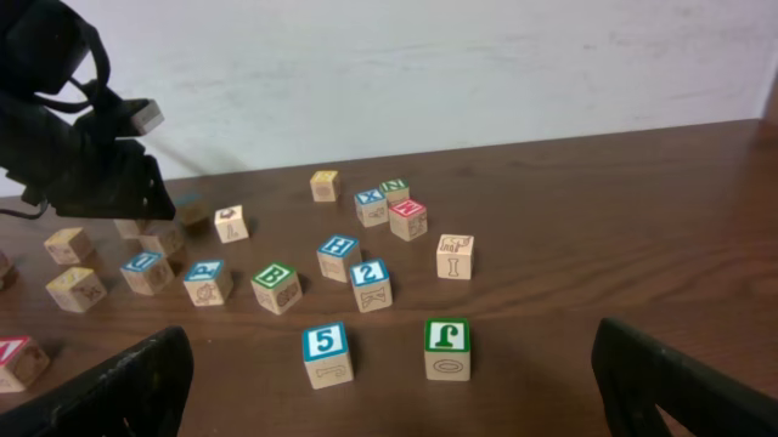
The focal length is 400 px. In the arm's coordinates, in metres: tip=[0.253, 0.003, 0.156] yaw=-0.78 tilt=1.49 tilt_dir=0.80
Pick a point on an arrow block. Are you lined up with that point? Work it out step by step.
Arrow block: pixel (26, 362)
Spot straight below the gripper: below the picture
Gap right in the picture ≈ -0.301 m
Gap up in the picture ≈ 0.144 m
Picture right, in the arm's axes = (cos(yaw), sin(yaw)) = (cos(-0.78), sin(-0.78)) = (0.711, -0.703)
Picture up, in the arm's axes = (-sin(yaw), cos(yaw)) = (0.703, 0.711)
Move = gap right × picture right + gap up × picture up = -0.301 × (0.711, -0.703) + 0.144 × (0.703, 0.711) = (-0.113, 0.314) m
Goal = tip + move = (0.253, 0.003) + (-0.113, 0.314) = (0.140, 0.317) m
Distance to move = √((-0.113)² + 0.314²) = 0.334 m
Lined up (within 0.02 m)? 0.334 ≥ 0.02, so no
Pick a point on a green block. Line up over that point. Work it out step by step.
Green block: pixel (446, 331)
Spot straight below the gripper: below the picture
Gap right in the picture ≈ 0.026 m
Gap up in the picture ≈ 0.133 m
Picture right, in the arm's axes = (cos(yaw), sin(yaw)) = (cos(-0.78), sin(-0.78)) = (0.711, -0.703)
Picture up, in the arm's axes = (-sin(yaw), cos(yaw)) = (0.703, 0.711)
Move = gap right × picture right + gap up × picture up = 0.026 × (0.711, -0.703) + 0.133 × (0.703, 0.711) = (0.112, 0.076) m
Goal = tip + move = (0.253, 0.003) + (0.112, 0.076) = (0.365, 0.079) m
Distance to move = √(0.112² + 0.076²) = 0.135 m
Lined up before moving (within 0.02 m)? 0.135 ≥ 0.02, so no
